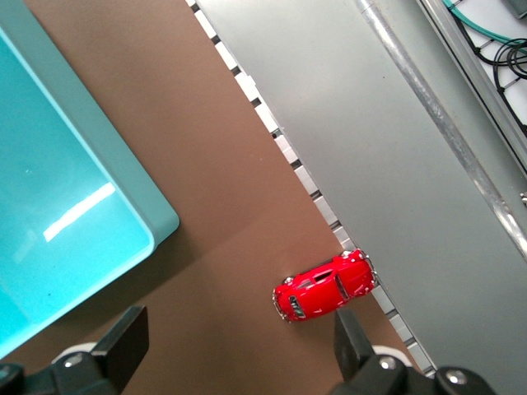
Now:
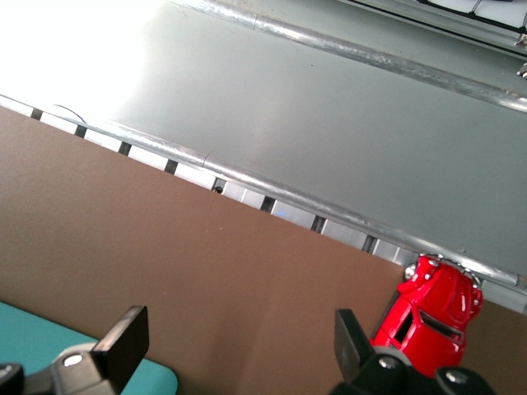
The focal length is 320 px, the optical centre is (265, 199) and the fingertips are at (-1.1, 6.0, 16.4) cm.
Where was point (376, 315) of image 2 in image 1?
[311, 264]
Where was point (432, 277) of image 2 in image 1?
[355, 262]
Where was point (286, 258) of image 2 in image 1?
[285, 201]
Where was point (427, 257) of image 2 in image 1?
[360, 252]
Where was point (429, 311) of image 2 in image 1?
[341, 277]
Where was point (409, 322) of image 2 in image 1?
[327, 276]
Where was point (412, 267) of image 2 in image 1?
[348, 251]
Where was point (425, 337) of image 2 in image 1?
[329, 288]
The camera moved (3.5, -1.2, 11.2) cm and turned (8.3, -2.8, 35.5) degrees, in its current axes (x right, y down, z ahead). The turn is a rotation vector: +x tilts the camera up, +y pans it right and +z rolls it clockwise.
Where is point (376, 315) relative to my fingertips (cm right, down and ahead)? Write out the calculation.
Same point in image 1: (311, 264)
Lens distortion: small
Without the rotation = (311, 264) rotated by (-8.3, 2.8, -35.5) degrees = (373, 266)
Disparity in y = 266 - 315 = -49 px
Pixels from centre = 266 - 199 = 67 px
Depth = (focal length · move down - pixels from centre · move ahead) / disparity = (320 · (-1.2) - 67 · 11.2) / (-49) = (-384 - 750.4) / (-49) = -1134.4 / (-49) = 23.2 cm
Right of the camera ≈ 8.1 cm
Down from the camera ≈ 8.5 cm
Offset = (right, down, depth) - fingertips = (8.1, 8.5, 23.2) - (-1.1, 6.0, 16.4) = (9.2, 2.5, 6.8) cm
Would the fingertips close on that exact spot? no
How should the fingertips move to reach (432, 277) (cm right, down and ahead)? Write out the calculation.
Same point in image 1: (355, 262)
Lens distortion: small
Without the rotation = (355, 262) rotated by (-8.3, 2.8, -35.5) degrees = (409, 237)
Disparity in y = 237 - 277 = -40 px
Pixels from centre = 237 - 199 = 38 px
Depth = (focal length · move down - pixels from centre · move ahead) / disparity = (320 · (-1.2) - 38 · 11.2) / (-40) = (-384 - 425.6) / (-40) = -809.6 / (-40) = 20.2 cm
Right of the camera ≈ 10.7 cm
Down from the camera ≈ 5.0 cm
Offset = (right, down, depth) - fingertips = (10.7, 5.0, 20.2) - (-1.1, 6.0, 16.4) = (11.8, -1.0, 3.8) cm
Would the fingertips close on that exact spot? no
